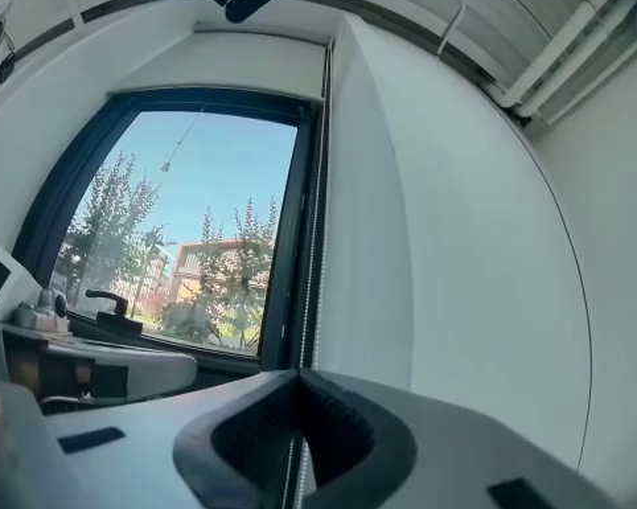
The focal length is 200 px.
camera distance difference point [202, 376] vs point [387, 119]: 2.9 inches
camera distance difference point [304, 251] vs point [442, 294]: 8.8 inches
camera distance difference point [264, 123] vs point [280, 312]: 7.8 inches
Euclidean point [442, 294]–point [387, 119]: 7.3 inches
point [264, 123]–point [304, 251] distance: 17.6 inches
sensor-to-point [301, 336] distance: 11.9 inches
